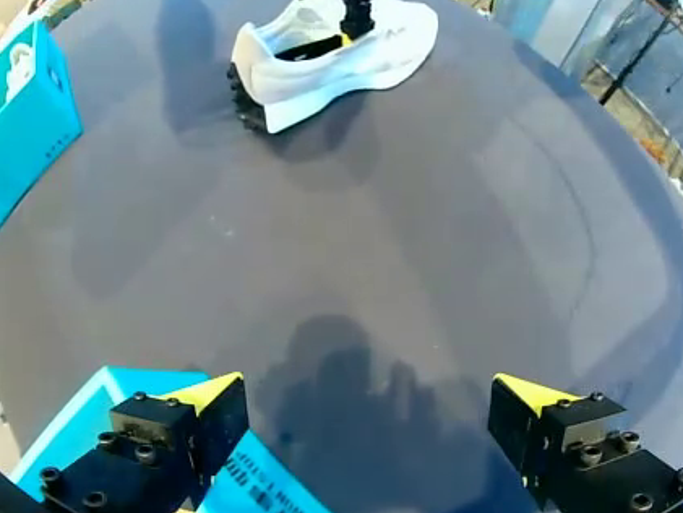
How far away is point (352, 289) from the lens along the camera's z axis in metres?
0.309

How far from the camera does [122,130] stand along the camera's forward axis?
1.254 ft

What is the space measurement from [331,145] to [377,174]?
6.1cm

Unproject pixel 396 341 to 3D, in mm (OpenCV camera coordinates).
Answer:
(48, 75, 293)

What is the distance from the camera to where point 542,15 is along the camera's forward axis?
56.2 cm

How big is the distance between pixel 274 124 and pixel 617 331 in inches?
17.63

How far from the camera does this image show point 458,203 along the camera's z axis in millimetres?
334

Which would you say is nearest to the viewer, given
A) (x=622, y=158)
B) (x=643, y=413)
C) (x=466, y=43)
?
(x=643, y=413)

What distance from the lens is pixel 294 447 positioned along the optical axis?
10.42 inches

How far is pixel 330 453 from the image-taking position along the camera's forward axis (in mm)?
262

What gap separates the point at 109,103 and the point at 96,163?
0.120 metres

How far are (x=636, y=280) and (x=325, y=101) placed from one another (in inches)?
17.09

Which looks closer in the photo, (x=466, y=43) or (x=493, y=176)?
(x=493, y=176)

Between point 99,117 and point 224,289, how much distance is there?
1.193 feet

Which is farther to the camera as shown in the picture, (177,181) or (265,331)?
(177,181)

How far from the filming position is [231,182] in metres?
0.347

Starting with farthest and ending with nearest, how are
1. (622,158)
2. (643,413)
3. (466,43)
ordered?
1. (466,43)
2. (622,158)
3. (643,413)

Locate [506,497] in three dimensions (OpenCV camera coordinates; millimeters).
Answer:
(151, 232, 239)

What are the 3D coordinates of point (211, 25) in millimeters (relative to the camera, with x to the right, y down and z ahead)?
(-228, -385, 453)

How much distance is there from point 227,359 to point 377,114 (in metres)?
0.306

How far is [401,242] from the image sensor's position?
0.322m

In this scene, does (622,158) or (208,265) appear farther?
(622,158)

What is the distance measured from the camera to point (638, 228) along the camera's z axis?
12.71 inches
